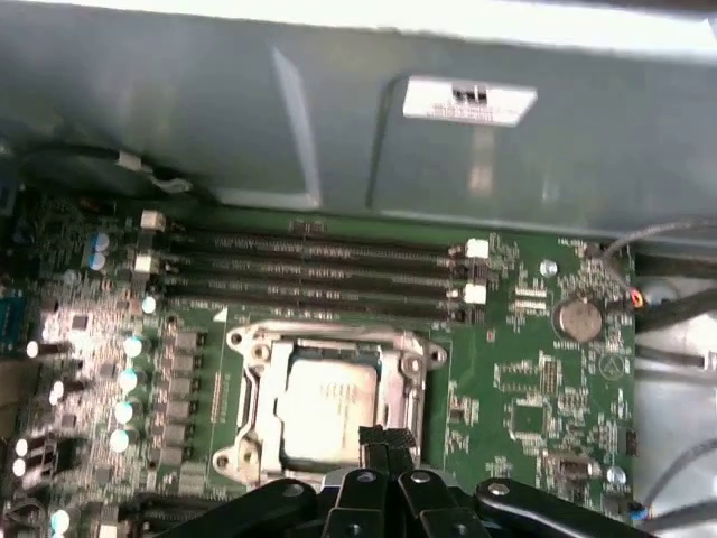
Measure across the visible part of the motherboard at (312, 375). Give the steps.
Actual span ≈ 28.3 cm
Edge pixels: (21, 362), (632, 390)
Span in the image = √((632 - 21)² + (390 - 362)²) = 612 px
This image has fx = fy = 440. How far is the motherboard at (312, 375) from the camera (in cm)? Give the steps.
Distance = focal length × actual span / span in the image = 440 × 28.3 / 612 = 20.3 cm
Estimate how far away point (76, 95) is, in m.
0.131
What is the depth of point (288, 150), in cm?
15.7
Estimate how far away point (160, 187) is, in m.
0.200
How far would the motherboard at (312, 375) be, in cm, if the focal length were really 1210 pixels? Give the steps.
Distance = focal length × actual span / span in the image = 1210 × 28.3 / 612 = 56.0 cm
